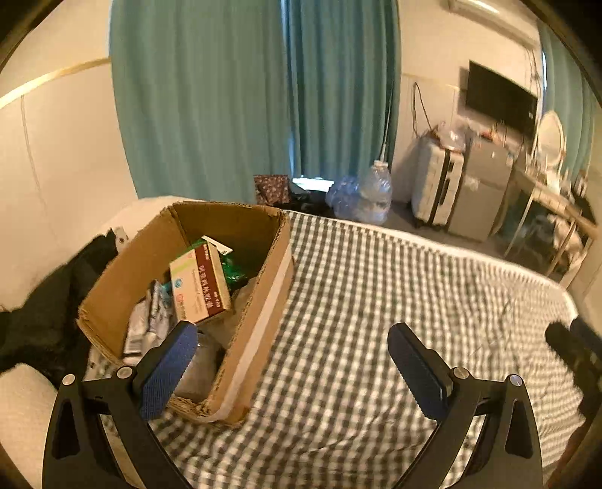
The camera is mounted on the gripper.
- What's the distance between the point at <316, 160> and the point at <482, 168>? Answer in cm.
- 135.4cm
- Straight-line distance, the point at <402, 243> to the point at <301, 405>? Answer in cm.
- 35.1cm
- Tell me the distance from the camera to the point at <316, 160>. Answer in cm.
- 189.4cm
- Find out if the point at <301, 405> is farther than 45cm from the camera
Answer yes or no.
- no
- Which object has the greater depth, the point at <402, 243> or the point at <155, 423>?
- the point at <402, 243>
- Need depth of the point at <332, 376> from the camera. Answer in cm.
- 26.0cm
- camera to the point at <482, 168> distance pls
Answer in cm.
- 100.8cm
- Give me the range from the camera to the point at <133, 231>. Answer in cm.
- 49.7cm
